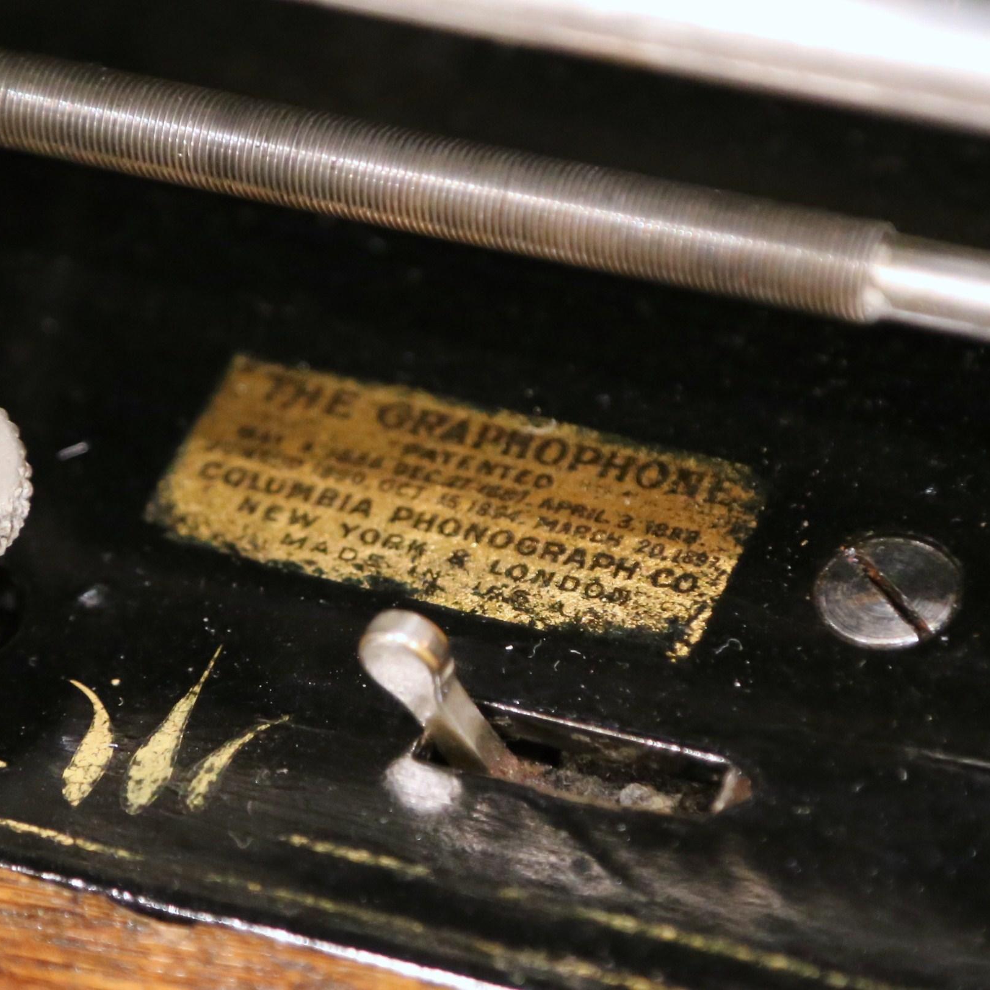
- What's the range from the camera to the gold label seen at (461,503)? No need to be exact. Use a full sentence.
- The estimated depth of the gold label seen at (461,503) from the camera is 19 cm.
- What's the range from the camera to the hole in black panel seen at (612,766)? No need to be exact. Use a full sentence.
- The estimated depth of the hole in black panel seen at (612,766) from the camera is 18 cm.
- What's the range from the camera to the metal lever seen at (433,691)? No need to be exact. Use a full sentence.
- The estimated depth of the metal lever seen at (433,691) from the camera is 17 cm.
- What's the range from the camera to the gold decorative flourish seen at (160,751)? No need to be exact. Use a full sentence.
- The estimated depth of the gold decorative flourish seen at (160,751) from the camera is 18 cm.
